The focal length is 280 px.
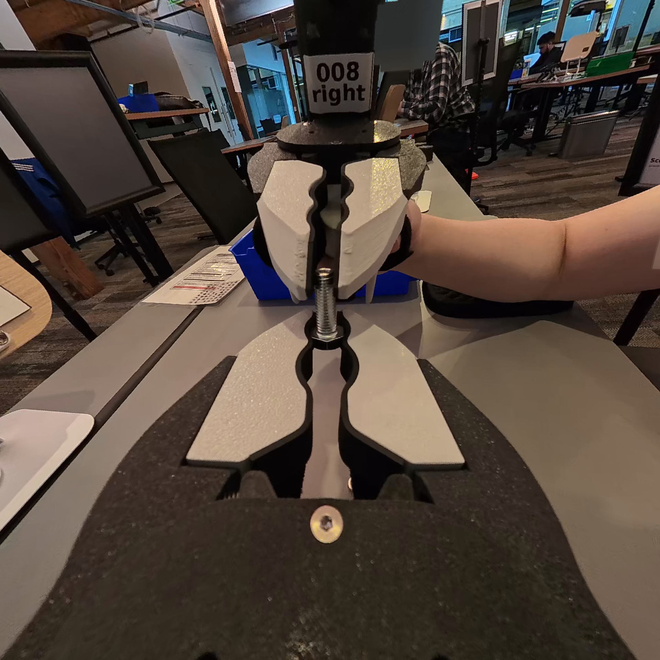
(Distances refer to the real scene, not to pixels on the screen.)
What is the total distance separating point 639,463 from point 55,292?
1.280m

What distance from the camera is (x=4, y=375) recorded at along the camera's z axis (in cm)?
177.3

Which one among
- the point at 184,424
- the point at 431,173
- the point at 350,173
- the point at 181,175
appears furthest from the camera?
the point at 431,173

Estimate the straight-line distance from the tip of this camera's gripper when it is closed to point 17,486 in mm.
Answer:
384

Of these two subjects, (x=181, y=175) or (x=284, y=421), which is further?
(x=181, y=175)

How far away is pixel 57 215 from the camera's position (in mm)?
2535

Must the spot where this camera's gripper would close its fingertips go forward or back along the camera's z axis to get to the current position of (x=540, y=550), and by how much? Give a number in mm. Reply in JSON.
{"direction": "back", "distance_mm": 94}

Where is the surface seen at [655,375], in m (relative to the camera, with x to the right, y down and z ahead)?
(0.446, 0.062, 0.379)

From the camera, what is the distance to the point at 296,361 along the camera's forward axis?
94 millimetres

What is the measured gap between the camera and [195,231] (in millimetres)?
3684

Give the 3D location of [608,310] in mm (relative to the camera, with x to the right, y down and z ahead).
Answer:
(1323, -91, 1316)

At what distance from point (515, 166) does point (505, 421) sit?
4311mm

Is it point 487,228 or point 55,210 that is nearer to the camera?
point 487,228

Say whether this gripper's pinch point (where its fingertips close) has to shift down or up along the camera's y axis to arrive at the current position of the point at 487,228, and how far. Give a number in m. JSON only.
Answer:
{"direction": "up", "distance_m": 0.102}

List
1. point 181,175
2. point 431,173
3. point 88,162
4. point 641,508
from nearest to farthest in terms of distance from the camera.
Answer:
1. point 641,508
2. point 88,162
3. point 181,175
4. point 431,173

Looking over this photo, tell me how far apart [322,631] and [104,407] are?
433 millimetres

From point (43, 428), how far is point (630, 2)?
8055 mm

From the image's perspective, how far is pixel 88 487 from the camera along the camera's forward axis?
27.2cm

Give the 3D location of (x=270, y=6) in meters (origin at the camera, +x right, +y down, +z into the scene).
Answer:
(-0.985, -5.379, 4.597)

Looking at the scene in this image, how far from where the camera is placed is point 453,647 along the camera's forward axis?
37mm

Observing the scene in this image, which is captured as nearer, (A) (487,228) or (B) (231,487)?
(B) (231,487)

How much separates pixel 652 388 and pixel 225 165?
5.127 ft

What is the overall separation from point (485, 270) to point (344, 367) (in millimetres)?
272

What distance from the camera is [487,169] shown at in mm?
3483

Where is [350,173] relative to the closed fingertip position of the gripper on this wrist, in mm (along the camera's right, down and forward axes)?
(11, -66, -14)

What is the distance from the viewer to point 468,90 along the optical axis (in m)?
1.757

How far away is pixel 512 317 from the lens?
1.187 ft
